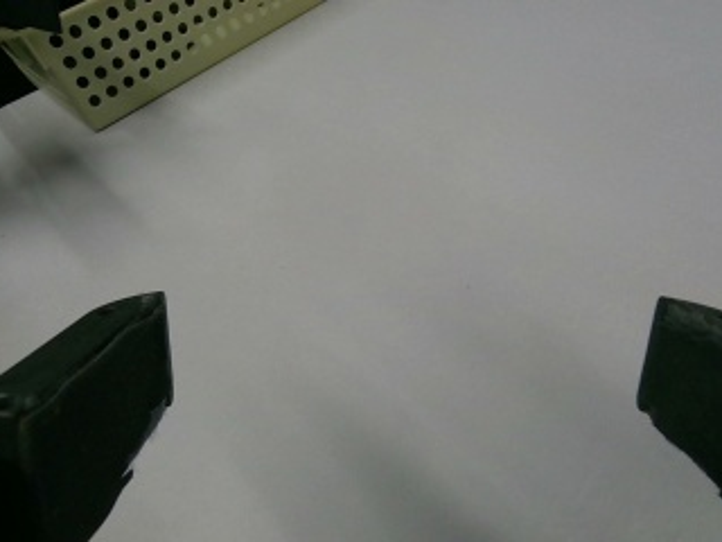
Prompt: Which is nearer in depth, pixel 330,497 or the basket seen at 159,44?
Response: Pixel 330,497

Prompt: Which is nearer in depth, pixel 664,317 or pixel 456,308?
Response: Pixel 664,317

Prompt: Which is nearer in depth, pixel 479,360 or pixel 339,276?
Response: Pixel 479,360

Prompt: At what distance from the camera does pixel 332,400 appear?
Response: 18.9 centimetres

Prompt: how far is it the basket seen at 159,44 to pixel 479,360
Response: 33.4 centimetres

